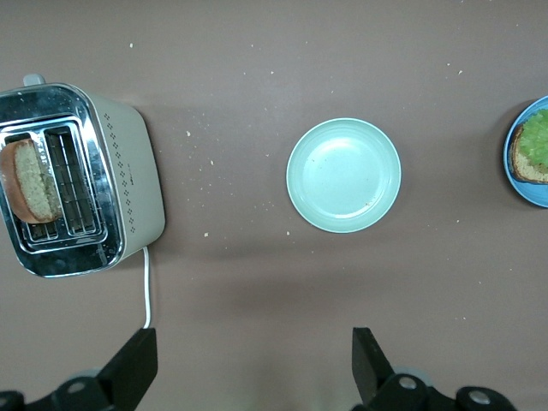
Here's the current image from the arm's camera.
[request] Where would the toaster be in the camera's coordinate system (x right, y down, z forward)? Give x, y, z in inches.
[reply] [-9.1, -3.3, 16.3]
